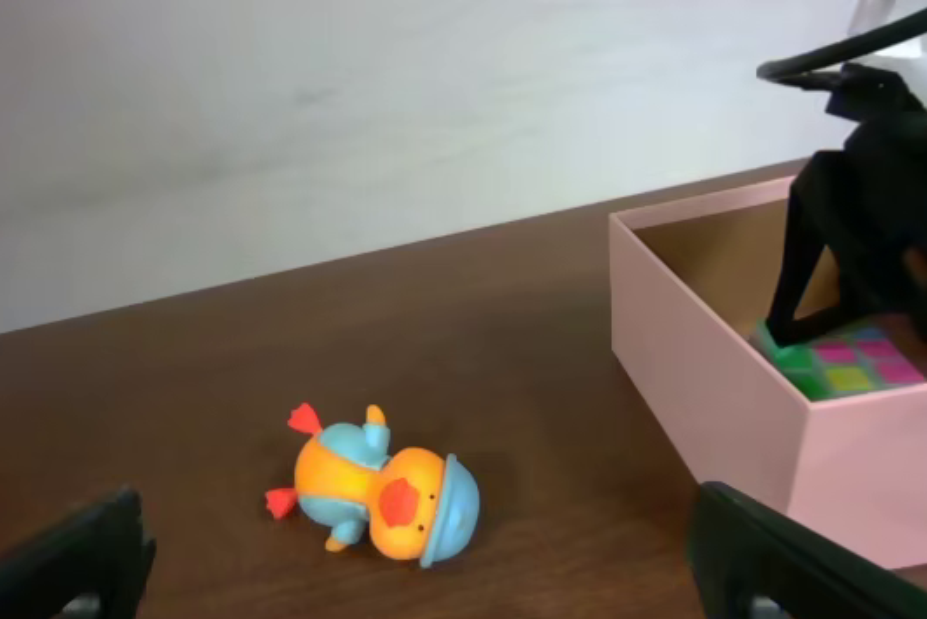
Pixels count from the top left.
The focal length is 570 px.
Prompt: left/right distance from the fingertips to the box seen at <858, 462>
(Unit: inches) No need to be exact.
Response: 6 in right

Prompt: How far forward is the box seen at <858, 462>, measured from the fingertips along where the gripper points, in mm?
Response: 85 mm

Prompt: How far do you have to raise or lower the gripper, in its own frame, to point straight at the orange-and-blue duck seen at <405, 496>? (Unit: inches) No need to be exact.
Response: 5 in down

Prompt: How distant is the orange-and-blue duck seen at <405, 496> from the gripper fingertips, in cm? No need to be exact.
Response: 18 cm

